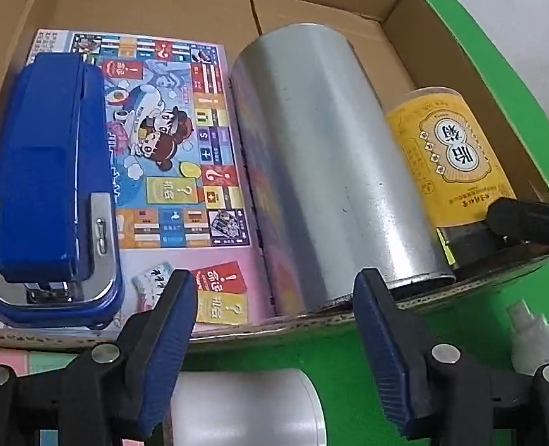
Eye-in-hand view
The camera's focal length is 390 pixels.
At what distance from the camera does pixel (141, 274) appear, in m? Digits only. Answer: 0.163
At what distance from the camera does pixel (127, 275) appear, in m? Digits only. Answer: 0.160
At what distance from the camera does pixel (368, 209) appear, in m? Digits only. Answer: 0.163
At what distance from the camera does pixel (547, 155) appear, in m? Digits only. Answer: 0.478
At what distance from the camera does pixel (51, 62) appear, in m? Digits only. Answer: 0.147
